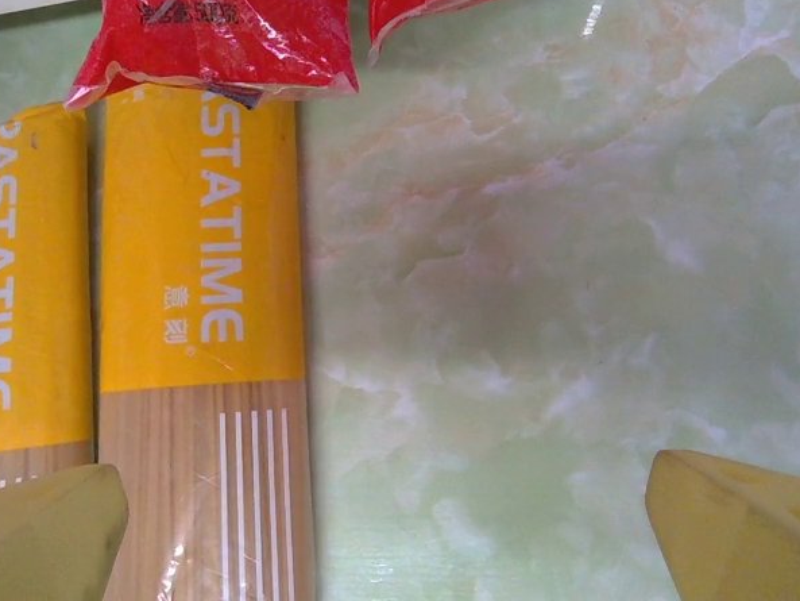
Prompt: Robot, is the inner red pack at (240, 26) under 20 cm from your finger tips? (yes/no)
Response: Yes.

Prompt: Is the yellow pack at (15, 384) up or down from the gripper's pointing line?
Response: Down.

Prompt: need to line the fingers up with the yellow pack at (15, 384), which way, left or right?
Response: Left.

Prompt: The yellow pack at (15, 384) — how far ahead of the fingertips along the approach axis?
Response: 9.8 cm.

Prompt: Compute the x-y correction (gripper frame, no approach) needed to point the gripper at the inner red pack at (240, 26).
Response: 3.9 cm to the left; 7.5 cm up.

